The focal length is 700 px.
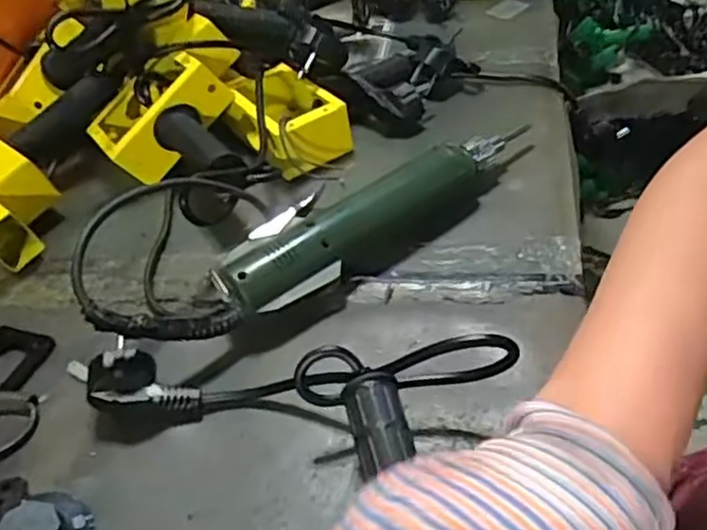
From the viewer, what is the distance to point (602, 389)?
244mm

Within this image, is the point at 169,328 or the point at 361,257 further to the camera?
the point at 361,257

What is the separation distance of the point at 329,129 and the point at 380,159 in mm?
48

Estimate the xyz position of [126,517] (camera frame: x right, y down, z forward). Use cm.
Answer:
(-11.0, 12.3, 35.8)

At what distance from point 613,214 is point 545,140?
3.565 feet

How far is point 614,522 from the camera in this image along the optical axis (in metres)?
0.194

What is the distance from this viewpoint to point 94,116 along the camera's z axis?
0.583 m

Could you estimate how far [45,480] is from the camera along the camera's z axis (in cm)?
38.2

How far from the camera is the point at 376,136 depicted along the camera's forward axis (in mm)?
555

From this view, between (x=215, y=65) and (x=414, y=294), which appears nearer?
(x=414, y=294)

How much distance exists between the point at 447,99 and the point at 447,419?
311 millimetres

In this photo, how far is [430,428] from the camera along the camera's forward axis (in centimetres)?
36.4

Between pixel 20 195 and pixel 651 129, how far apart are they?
135.8 centimetres

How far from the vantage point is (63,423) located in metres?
0.405

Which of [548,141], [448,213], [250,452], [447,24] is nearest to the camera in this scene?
[250,452]

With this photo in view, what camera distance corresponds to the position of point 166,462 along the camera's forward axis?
0.378m

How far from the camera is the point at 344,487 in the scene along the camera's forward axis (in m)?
0.348

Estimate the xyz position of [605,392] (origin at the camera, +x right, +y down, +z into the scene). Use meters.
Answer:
(0.090, 0.045, 0.243)

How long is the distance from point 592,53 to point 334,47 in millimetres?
1065

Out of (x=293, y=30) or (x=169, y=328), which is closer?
(x=169, y=328)

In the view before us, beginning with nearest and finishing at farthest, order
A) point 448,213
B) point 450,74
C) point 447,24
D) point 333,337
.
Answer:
point 333,337
point 448,213
point 450,74
point 447,24

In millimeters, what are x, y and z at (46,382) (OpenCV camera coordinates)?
(-179, 68, 430)

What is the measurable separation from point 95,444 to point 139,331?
0.066 m
